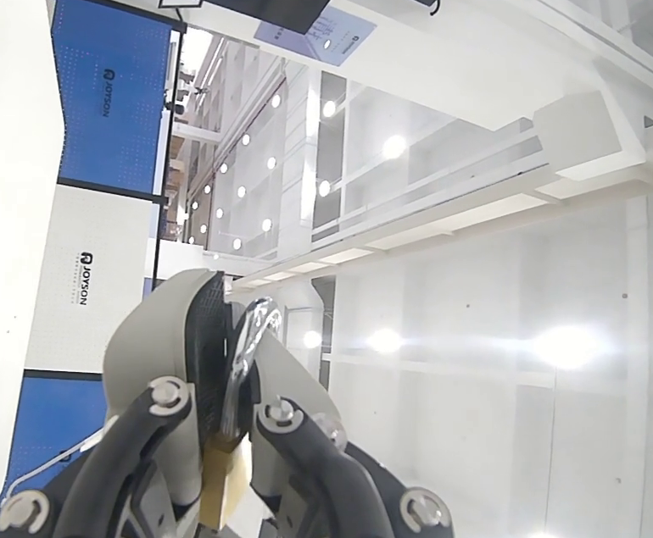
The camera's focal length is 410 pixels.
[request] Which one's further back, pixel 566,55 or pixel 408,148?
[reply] pixel 408,148
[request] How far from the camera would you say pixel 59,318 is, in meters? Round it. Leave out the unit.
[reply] 2.5
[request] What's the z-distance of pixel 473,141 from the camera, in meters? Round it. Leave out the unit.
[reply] 4.9
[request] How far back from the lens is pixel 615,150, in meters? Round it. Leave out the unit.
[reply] 4.0
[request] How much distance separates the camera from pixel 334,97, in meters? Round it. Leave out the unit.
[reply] 6.0
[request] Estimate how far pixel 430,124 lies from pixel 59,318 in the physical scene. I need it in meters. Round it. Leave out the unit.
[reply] 4.4
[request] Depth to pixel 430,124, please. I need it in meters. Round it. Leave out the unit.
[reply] 5.1
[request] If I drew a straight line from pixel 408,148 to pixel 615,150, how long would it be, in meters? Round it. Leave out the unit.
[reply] 2.0
